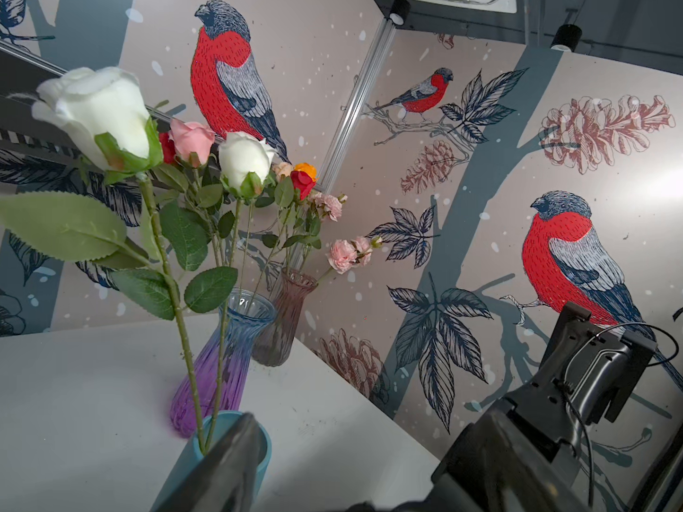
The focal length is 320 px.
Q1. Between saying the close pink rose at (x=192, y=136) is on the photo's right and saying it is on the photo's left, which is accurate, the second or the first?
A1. The second.

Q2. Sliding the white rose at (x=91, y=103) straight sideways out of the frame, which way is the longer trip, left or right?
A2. Right.

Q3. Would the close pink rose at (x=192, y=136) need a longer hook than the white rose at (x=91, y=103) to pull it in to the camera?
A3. Yes.

